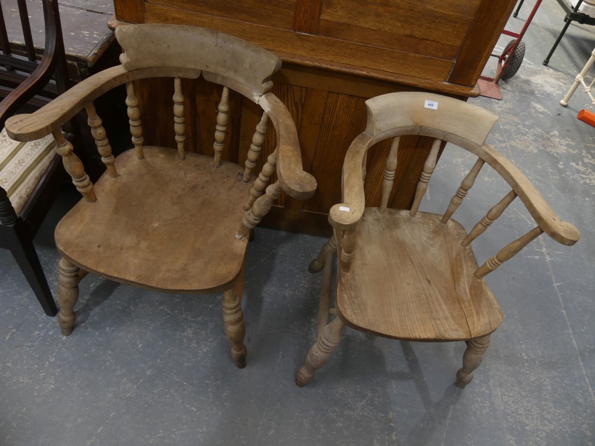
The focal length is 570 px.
**camera to the chair arm rest at pixel (x=80, y=99) longer than camera to the chair backrest slat at pixel (x=179, y=118)? (yes/no)**
no

**How far are the chair backrest slat at pixel (x=179, y=118) and the chair arm rest at pixel (x=80, y=99) from each other in meters?**
0.27

**camera distance: the chair seat at pixel (x=160, y=223) less than point (x=196, y=324)? (yes/no)**
yes

**How far does the camera sit from point (x=206, y=204) in meters?**
1.42

**Camera-to-point (x=220, y=372) range in meters?**
1.55

**How far is the chair seat at pixel (x=160, y=223) to point (x=196, y=324) in meters?**
0.40

**Let me know whether point (x=369, y=324) is farther from the camera than 2 m. (yes/no)**
no

**If I drew a straight line from point (x=369, y=324) to point (x=220, y=372), how long would it be in meters?**
0.50

